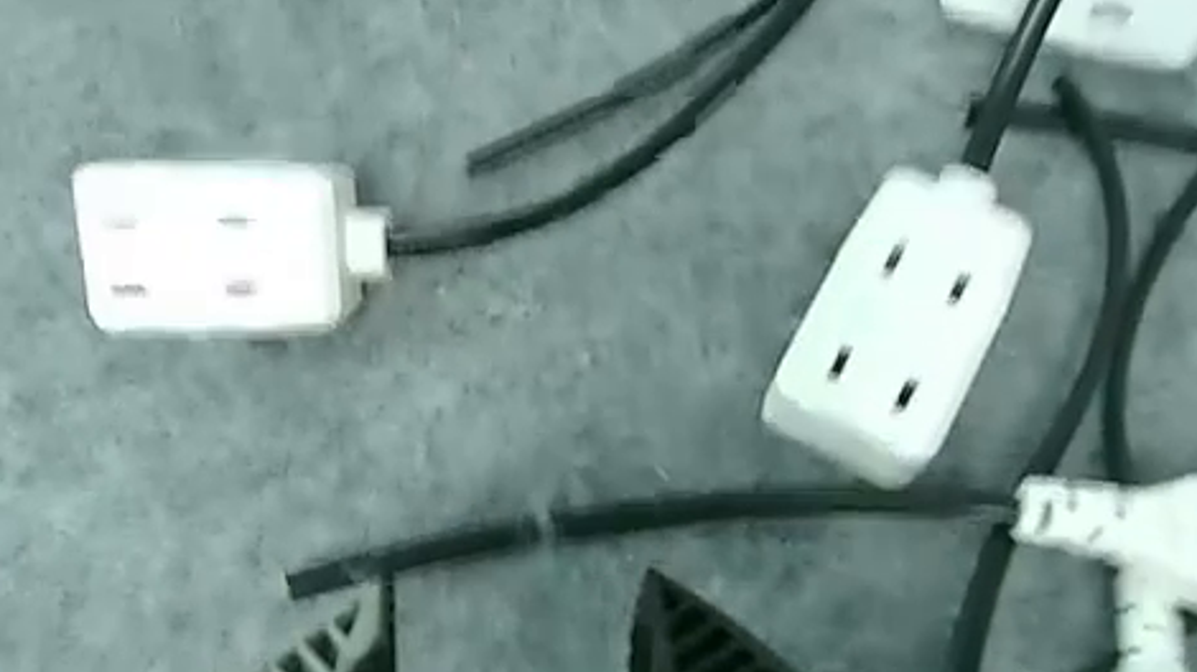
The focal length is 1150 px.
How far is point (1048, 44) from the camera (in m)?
0.226
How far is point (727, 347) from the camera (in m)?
0.220
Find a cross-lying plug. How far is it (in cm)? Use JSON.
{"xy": [1182, 538], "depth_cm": 17.9}
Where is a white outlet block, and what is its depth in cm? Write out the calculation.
Pixel: (215, 248)
Endpoints: (80, 249), (388, 249)
Span in the image = 388 - 80 = 308 px
True span ~ 5.7 cm
Distance = focal length * true span / span in the image = 1150 * 5.7 / 308 = 21.3 cm
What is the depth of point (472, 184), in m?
0.237
